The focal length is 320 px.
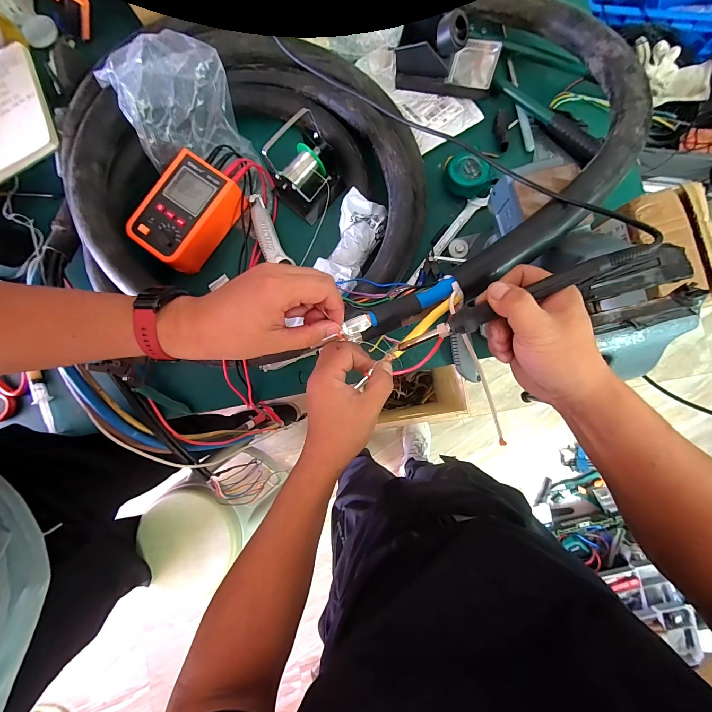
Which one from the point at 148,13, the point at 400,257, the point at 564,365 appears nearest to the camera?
the point at 564,365

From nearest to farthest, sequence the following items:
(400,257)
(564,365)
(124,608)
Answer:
(564,365) → (400,257) → (124,608)

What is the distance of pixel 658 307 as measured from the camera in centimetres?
28.5

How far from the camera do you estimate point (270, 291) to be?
0.845 ft

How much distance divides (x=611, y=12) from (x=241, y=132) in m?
0.77

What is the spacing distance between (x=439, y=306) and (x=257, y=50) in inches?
20.23

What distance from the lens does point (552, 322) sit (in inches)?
9.41

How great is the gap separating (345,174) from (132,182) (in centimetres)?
33.0

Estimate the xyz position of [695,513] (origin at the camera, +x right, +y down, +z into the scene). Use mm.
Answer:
(240, 111, 225)

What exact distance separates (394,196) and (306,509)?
40.4 centimetres

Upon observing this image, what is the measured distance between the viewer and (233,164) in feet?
1.66

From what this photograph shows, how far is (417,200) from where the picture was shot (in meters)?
0.46

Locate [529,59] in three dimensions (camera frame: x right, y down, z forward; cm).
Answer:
(28.0, -47.9, 51.4)

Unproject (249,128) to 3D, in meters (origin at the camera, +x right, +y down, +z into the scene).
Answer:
(-0.179, -0.380, 0.532)

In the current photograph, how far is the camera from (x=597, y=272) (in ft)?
0.77

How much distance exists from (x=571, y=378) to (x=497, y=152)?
446mm

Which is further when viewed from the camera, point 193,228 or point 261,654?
point 193,228

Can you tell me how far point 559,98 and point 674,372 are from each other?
1356mm

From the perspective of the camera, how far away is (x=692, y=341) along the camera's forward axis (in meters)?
1.33

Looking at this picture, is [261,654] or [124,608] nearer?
[261,654]

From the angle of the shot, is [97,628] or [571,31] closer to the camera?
[571,31]

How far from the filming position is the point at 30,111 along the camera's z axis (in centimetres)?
49.3

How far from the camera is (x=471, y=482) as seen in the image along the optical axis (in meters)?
0.49
